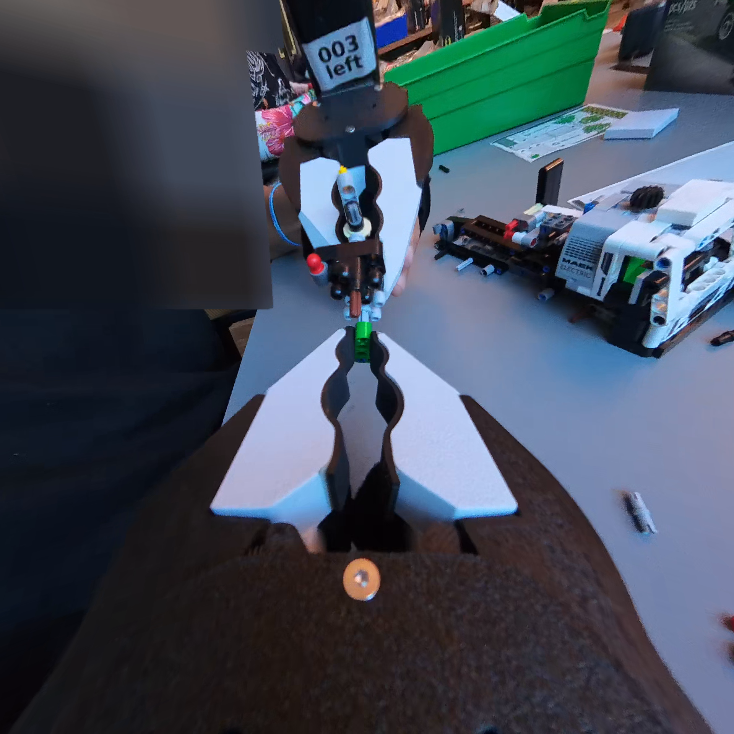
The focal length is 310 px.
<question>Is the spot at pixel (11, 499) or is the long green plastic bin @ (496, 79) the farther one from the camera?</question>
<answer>the long green plastic bin @ (496, 79)</answer>
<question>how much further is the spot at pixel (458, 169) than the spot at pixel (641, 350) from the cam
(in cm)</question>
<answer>about 26.0 cm</answer>
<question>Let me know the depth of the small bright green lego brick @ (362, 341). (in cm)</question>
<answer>about 13.7 cm</answer>
